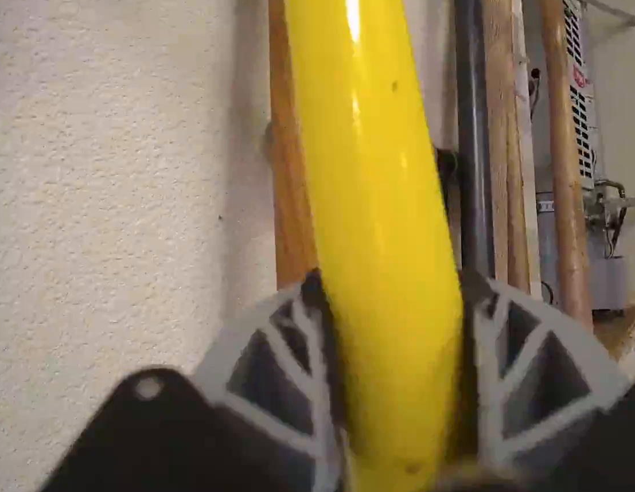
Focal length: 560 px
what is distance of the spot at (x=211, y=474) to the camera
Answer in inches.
roughly 2.8 in
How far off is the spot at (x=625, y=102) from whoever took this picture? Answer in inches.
roughly 96.6 in
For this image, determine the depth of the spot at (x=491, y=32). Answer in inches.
roughly 21.3 in
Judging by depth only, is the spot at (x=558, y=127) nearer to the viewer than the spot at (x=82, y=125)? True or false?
false
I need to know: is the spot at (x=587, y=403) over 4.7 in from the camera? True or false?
false
